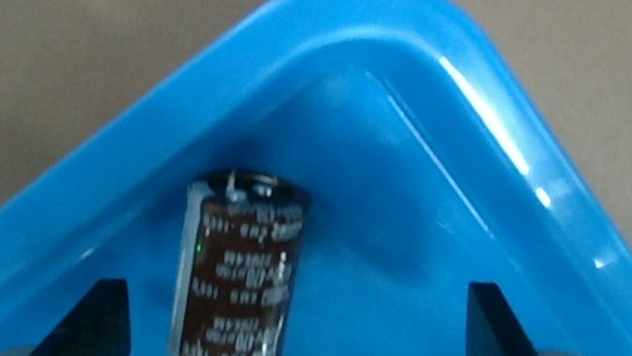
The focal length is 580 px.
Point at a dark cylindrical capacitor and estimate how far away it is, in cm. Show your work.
Position in the image: (245, 217)
Edges: (180, 271), (292, 290)
Apparent size = √((292 - 180)² + (290 - 271)²) = 114 px
Actual size ≈ 2.6 cm
Distance from the camera = focal length · actual size / apparent size = 580 · 2.6 / 114 = 13.2 cm
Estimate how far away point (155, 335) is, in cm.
15.7
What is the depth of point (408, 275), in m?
0.16
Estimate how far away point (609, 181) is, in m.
0.17
